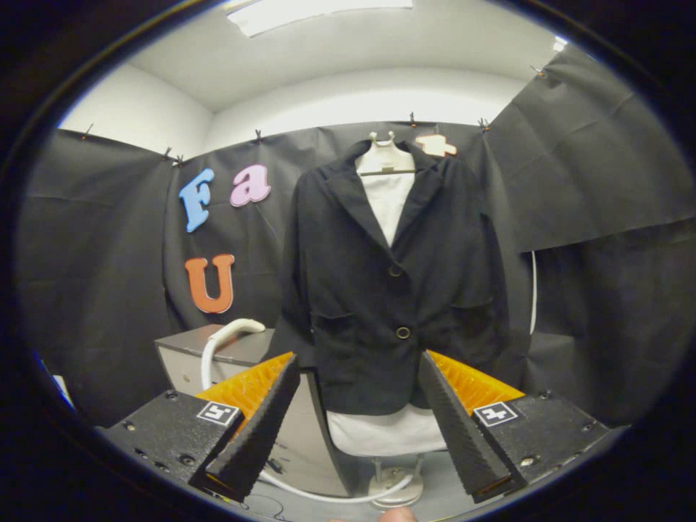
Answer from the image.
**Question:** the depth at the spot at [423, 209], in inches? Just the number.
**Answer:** 15.6

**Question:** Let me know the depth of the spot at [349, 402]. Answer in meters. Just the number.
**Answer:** 0.352

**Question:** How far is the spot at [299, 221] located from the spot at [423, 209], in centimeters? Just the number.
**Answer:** 24.4

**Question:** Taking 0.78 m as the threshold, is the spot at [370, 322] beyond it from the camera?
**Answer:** no

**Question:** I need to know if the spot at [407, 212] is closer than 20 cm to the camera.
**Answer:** no

